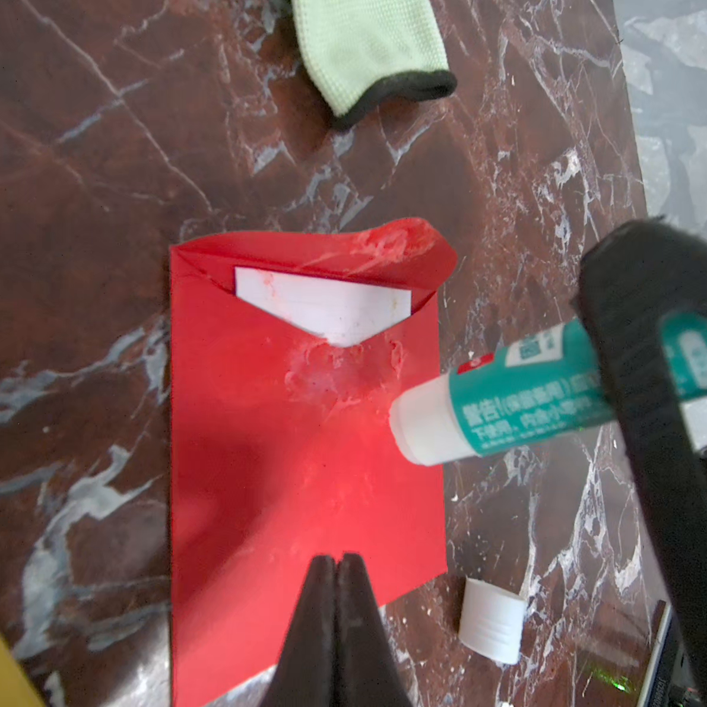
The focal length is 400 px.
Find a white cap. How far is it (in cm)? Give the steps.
Pixel: (491, 621)
Edge pixels: (460, 617), (523, 628)
Size in pixels = sqrt((523 - 460)^2 + (628 - 617)^2) = 64 px
True size: about 2.4 cm
Distance from the camera = focal length * true size / size in pixels = 400 * 2.4 / 64 = 15.0 cm
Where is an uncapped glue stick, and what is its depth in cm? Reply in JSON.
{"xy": [498, 408], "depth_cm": 9.3}
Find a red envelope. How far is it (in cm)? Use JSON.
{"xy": [295, 476], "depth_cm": 12.1}
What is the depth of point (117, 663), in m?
0.092
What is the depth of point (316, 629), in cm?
7.1
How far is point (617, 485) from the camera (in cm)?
30.6
